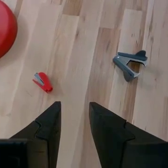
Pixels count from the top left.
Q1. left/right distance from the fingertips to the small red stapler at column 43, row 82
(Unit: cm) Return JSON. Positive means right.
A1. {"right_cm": -4.4}

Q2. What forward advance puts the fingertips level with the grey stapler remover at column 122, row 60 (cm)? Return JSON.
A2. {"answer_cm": 17.7}

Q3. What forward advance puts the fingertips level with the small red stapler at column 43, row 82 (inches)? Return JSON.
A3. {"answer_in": 6.7}

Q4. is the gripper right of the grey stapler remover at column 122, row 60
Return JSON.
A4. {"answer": false}

